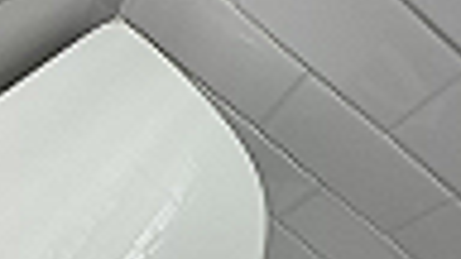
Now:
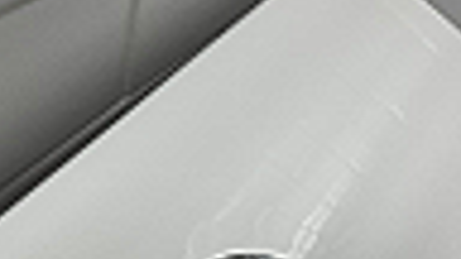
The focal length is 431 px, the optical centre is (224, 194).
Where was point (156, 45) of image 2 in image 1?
out of view
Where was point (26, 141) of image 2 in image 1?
out of view
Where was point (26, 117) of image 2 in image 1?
out of view
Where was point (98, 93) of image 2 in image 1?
out of view
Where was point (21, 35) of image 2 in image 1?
out of view
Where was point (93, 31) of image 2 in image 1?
out of view
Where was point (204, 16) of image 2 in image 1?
out of view
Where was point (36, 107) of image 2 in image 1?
out of view
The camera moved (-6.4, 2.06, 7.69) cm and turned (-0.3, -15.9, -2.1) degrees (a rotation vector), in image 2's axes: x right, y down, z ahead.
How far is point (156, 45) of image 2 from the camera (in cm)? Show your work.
Same point in image 1: out of view, so can't triangulate
Estimated depth: about 24.3 cm
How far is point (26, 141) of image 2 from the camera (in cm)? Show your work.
Same point in image 1: out of view, so can't triangulate
Estimated depth: about 20.7 cm
